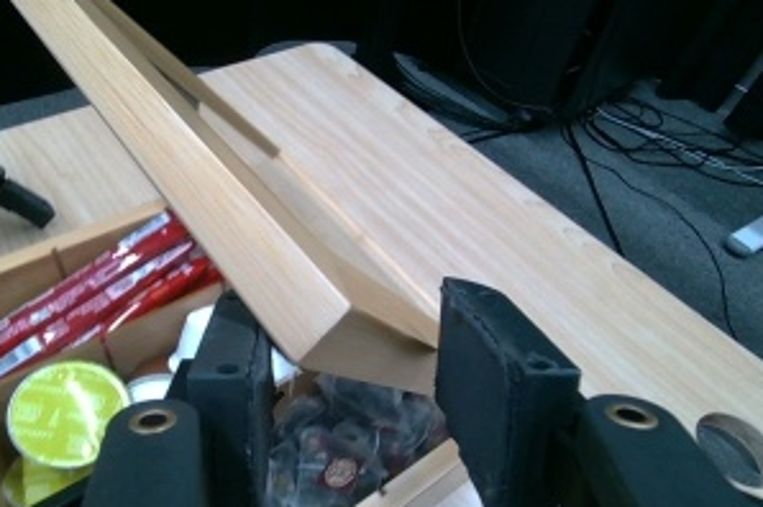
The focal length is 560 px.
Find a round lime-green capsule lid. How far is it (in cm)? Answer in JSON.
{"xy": [70, 395], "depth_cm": 25.9}
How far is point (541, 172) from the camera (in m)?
1.576
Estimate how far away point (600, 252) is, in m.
0.455
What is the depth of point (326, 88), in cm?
57.8
